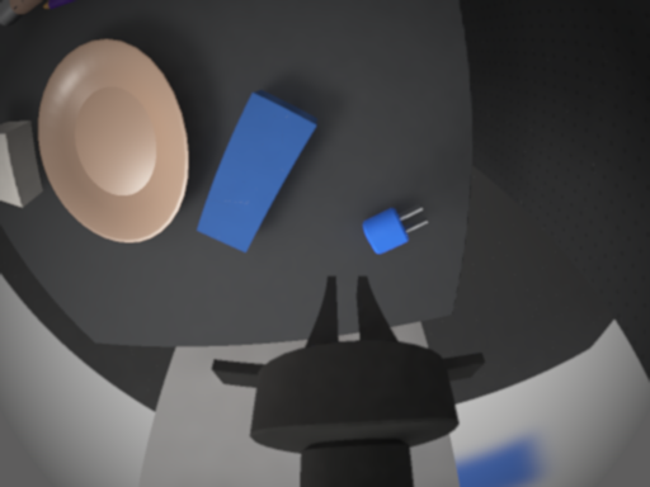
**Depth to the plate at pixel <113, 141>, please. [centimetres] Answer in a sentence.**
It's roughly 15.0 centimeters from the lens.

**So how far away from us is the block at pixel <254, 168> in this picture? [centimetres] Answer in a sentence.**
It's roughly 15.4 centimeters from the lens.

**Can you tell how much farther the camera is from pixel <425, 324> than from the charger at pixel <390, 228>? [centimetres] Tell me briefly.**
Around 167.5 centimeters deeper.

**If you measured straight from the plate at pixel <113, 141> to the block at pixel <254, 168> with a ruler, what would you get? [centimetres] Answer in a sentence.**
It's about 12.6 centimeters.

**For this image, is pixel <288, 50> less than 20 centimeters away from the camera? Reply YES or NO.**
YES

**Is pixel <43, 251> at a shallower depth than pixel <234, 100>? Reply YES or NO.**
NO

